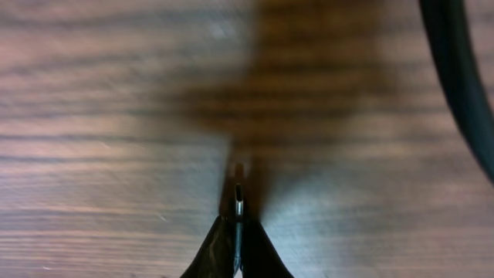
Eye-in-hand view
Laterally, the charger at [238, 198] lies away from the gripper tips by 2 mm to the left.
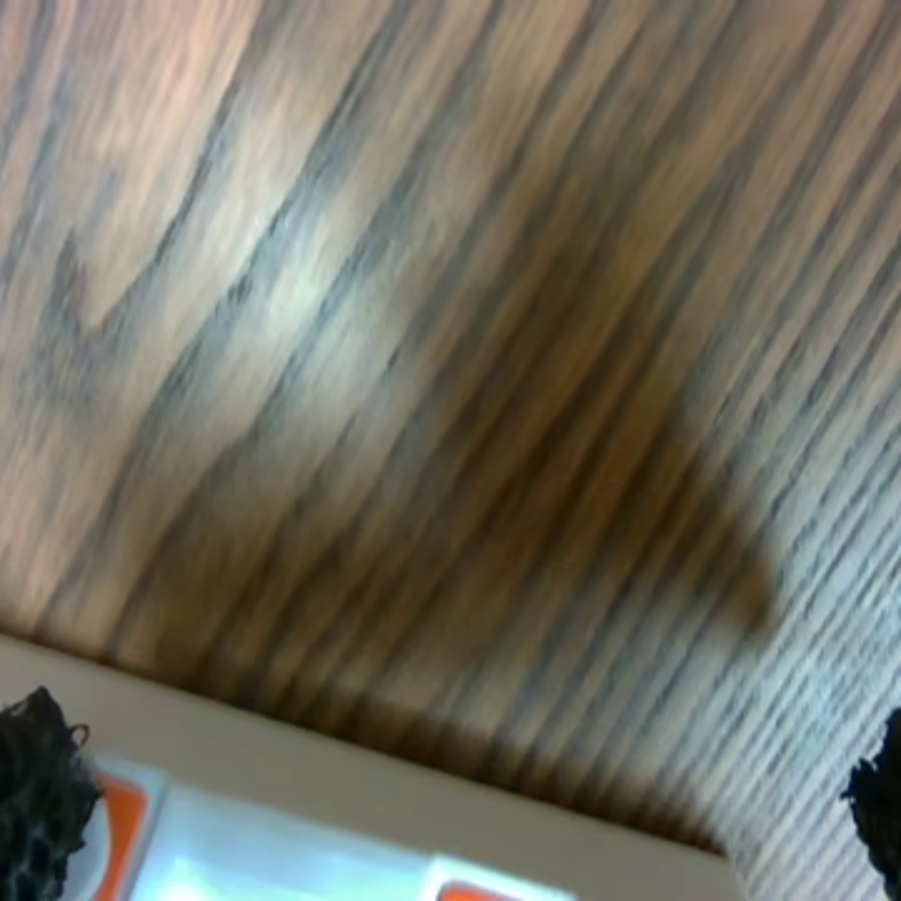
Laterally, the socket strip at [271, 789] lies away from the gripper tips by 27 mm to the left.
